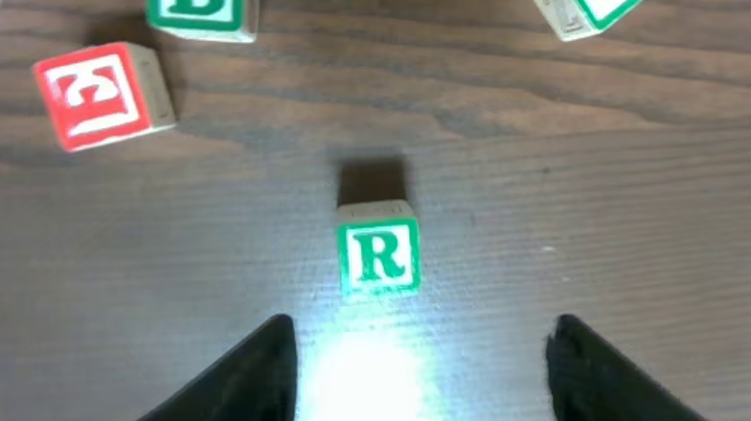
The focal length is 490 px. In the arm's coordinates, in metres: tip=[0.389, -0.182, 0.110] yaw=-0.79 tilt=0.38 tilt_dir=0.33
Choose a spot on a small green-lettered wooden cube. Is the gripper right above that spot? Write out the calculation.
Small green-lettered wooden cube: pixel (377, 224)
Where the gripper would land: (375, 234)
Gap right in the picture ≈ 0.000 m
Gap up in the picture ≈ 0.004 m
Picture right, in the arm's axes = (cos(yaw), sin(yaw)) = (cos(-0.79), sin(-0.79)) = (0.704, -0.710)
Picture up, in the arm's axes = (-sin(yaw), cos(yaw)) = (0.710, 0.704)
Move = gap right × picture right + gap up × picture up = 0.000 × (0.704, -0.710) + 0.004 × (0.710, 0.704) = (0.003, 0.003) m
Goal = tip + move = (0.389, -0.182) + (0.003, 0.003) = (0.392, -0.179) m
Distance to move = √(0.003² + 0.003²) = 0.004 m
Lined up (within 0.02 m)? 0.004 < 0.02, so yes
